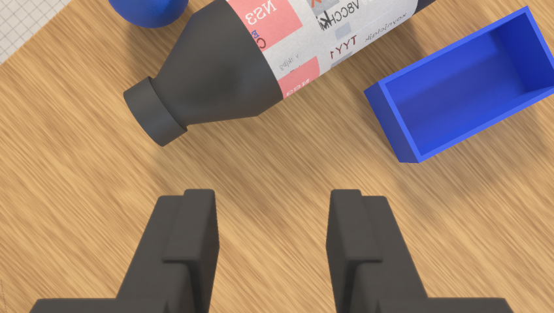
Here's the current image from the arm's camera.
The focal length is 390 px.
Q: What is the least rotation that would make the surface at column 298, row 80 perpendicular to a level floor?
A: 23°
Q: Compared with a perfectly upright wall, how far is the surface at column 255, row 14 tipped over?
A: 79°
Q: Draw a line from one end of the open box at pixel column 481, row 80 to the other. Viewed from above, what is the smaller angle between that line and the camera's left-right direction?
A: 27°
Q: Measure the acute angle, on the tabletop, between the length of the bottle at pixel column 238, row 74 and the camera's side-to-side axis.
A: 33°
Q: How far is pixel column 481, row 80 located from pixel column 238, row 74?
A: 13.5 cm
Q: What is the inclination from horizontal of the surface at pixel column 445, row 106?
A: 0°
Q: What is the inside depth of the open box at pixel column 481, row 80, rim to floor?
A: 2.4 cm
